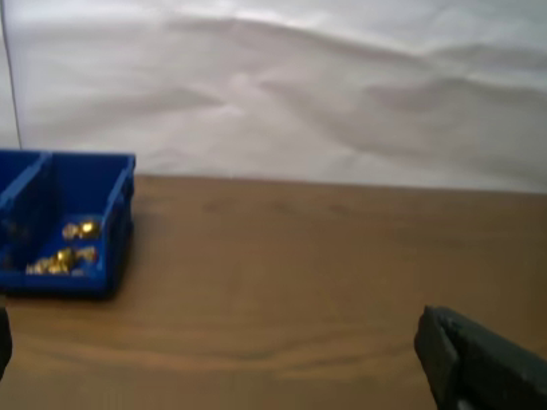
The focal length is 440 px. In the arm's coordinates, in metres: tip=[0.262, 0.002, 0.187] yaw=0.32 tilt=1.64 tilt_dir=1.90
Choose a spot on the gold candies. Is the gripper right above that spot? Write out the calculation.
Gold candies: pixel (65, 255)
Where the gripper would land: below the image
Gap right in the image: about -0.143 m
Gap up in the image: about 0.265 m
Image right, in the arm's axes = (cos(yaw), sin(yaw)) = (cos(0.32), sin(0.32)) = (0.949, 0.315)
Image up, in the arm's axes = (-sin(yaw), cos(yaw)) = (-0.315, 0.949)
Move = gap right * image right + gap up * image up = -0.143 * (0.949, 0.315) + 0.265 * (-0.315, 0.949) = (-0.219, 0.206) m
Goal = tip + move = (0.262, 0.002) + (-0.219, 0.206) = (0.043, 0.208) m
Distance to move = sqrt((-0.219)^2 + 0.206^2) = 0.301 m
Lined up (within 0.02 m)? 0.301 >= 0.02, so no
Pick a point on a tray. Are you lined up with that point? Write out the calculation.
Tray: pixel (113, 217)
Where the gripper would land: below the image
Gap right in the image: about -0.092 m
Gap up in the image: about 0.258 m
Image right, in the arm's axes = (cos(yaw), sin(yaw)) = (cos(0.32), sin(0.32)) = (0.949, 0.315)
Image up, in the arm's axes = (-sin(yaw), cos(yaw)) = (-0.315, 0.949)
Move = gap right * image right + gap up * image up = -0.092 * (0.949, 0.315) + 0.258 * (-0.315, 0.949) = (-0.169, 0.216) m
Goal = tip + move = (0.262, 0.002) + (-0.169, 0.216) = (0.093, 0.218) m
Distance to move = sqrt((-0.169)^2 + 0.216^2) = 0.274 m
Lined up (within 0.02 m)? 0.274 >= 0.02, so no
